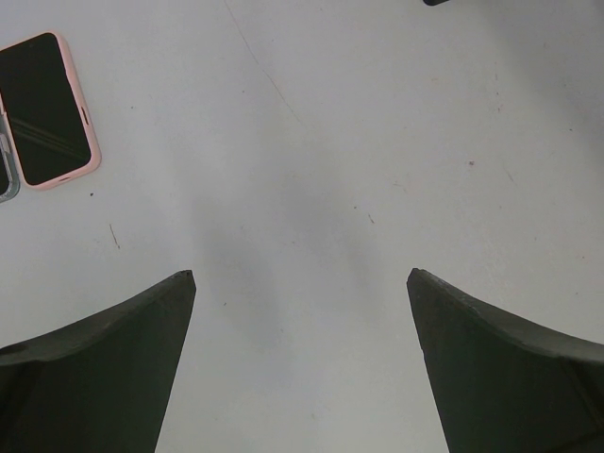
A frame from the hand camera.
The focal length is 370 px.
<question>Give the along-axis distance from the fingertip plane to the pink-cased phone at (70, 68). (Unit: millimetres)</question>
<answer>Estimated 272 millimetres.</answer>
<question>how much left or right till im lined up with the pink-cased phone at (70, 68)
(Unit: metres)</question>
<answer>Probably 0.230 metres to the left.</answer>
